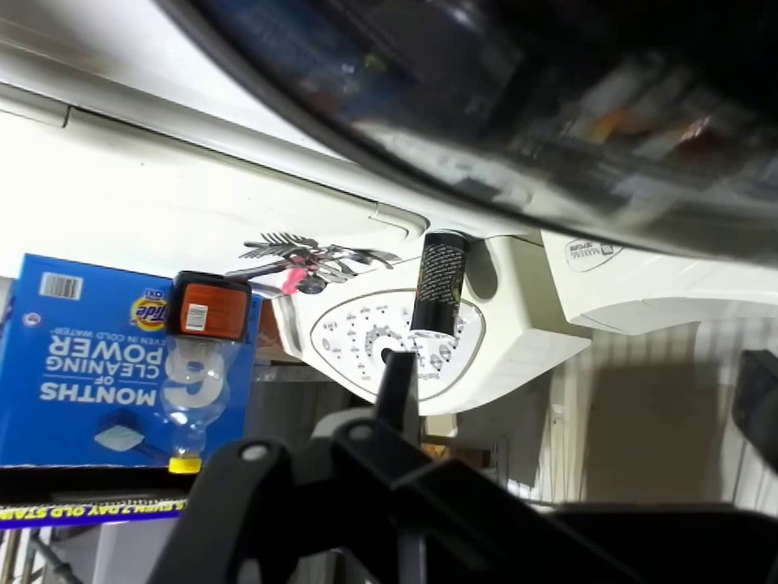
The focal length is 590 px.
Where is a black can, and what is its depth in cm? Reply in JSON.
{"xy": [444, 256], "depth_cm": 52.4}
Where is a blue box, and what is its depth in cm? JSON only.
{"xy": [73, 416], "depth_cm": 70.6}
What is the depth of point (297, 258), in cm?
62.4
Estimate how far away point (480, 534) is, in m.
0.081
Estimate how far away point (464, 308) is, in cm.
58.1
